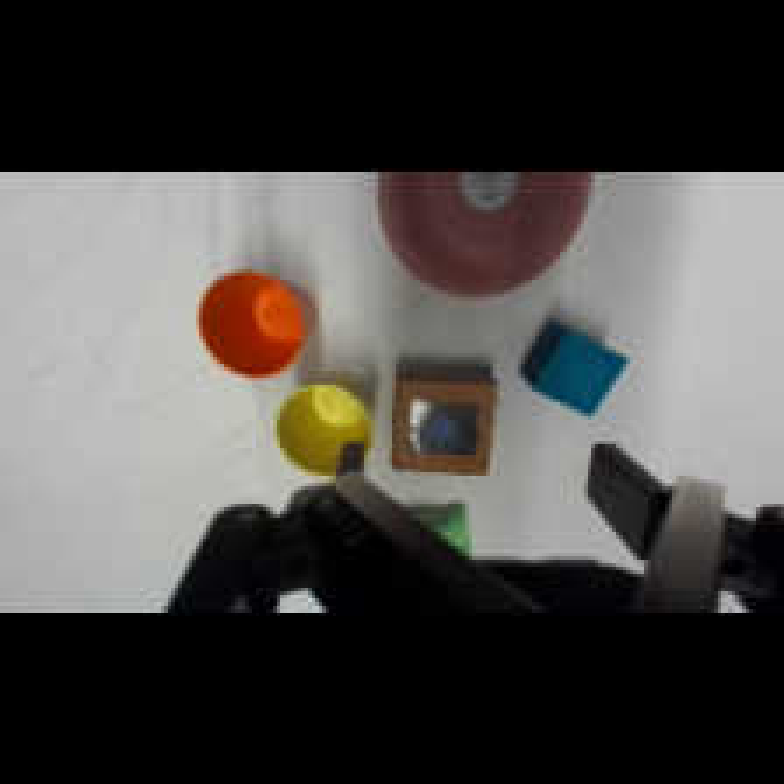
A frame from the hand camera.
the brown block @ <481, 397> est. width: 8.6 cm
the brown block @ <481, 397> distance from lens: 36.2 cm
